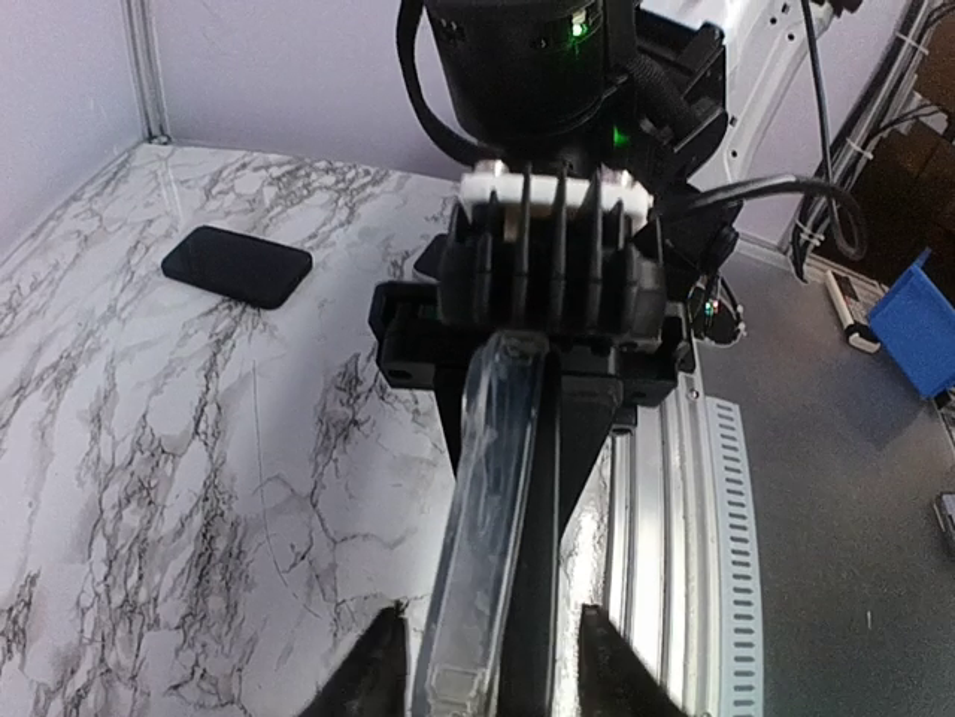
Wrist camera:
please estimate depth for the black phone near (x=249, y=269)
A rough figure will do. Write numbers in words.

Forty-three centimetres.

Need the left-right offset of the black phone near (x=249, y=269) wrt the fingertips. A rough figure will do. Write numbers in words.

Left by twenty-two centimetres.

